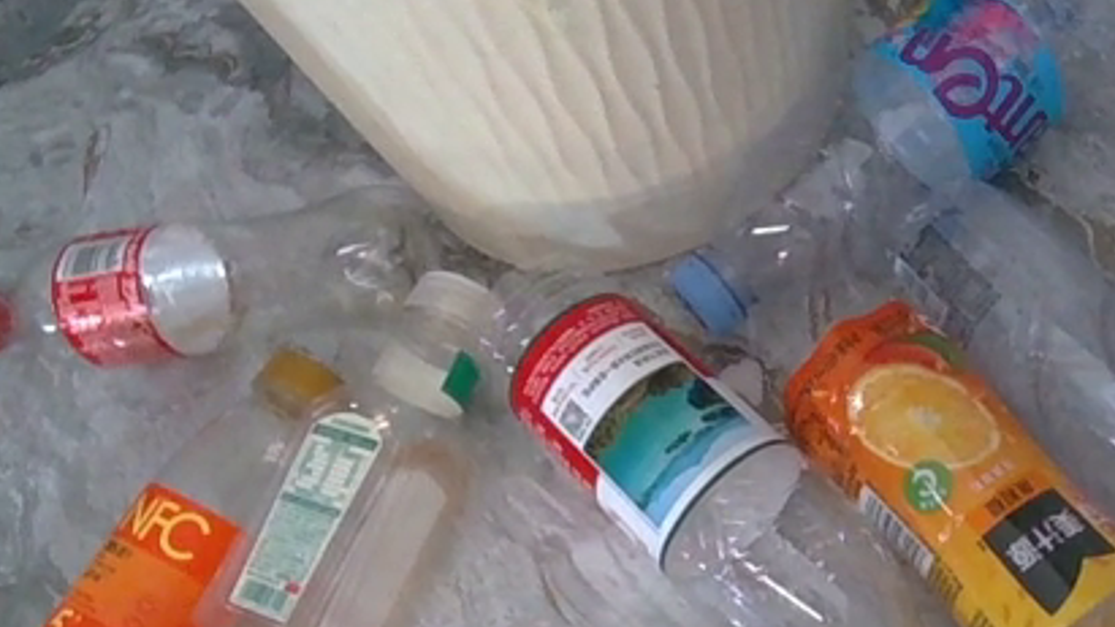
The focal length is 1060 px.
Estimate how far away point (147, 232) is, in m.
0.46
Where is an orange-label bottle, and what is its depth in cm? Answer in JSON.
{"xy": [893, 419], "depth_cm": 33.9}
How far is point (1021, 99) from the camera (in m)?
0.39
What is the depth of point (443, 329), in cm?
42.2
